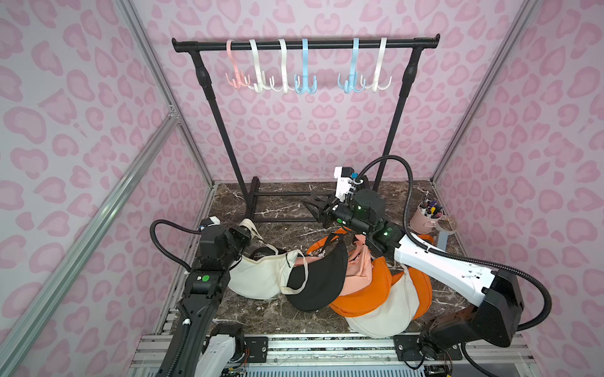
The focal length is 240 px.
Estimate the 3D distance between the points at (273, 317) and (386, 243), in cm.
51.1
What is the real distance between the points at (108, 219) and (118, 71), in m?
0.44
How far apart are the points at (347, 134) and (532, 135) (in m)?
0.63
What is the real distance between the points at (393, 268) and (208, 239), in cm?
69.9
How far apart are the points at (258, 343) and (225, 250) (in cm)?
37.9
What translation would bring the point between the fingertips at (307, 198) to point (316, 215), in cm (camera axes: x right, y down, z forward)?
2.6, 4.8, -2.9
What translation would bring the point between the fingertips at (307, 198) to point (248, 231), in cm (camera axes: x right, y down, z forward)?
-18.3, 10.2, 4.1
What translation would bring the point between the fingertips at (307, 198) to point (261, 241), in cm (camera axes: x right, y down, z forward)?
-14.8, 14.1, 6.8
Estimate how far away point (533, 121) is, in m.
0.73
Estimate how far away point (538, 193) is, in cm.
72.1
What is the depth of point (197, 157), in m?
1.11
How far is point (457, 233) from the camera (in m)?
1.07
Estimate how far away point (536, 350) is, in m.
0.72
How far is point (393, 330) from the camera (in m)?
0.76
